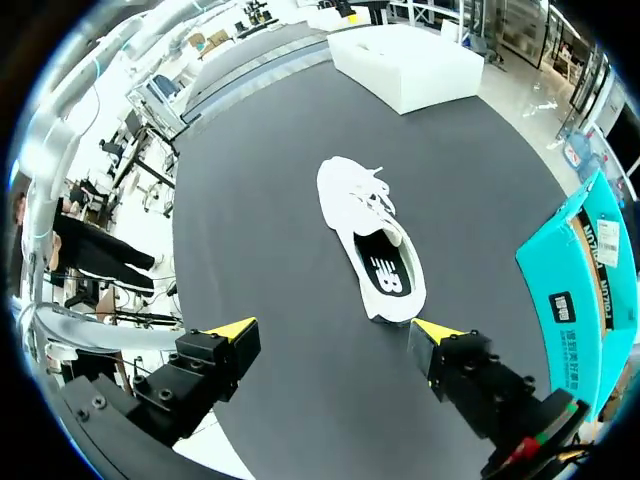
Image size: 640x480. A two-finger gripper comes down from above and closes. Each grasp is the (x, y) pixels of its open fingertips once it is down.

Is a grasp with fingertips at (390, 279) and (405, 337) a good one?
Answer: Yes

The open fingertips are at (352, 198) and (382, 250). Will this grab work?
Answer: No

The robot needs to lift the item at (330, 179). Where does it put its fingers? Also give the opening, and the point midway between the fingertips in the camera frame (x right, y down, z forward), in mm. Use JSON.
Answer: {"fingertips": [[335, 230], [397, 214]], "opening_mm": 83, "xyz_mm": [40, -30, 266]}

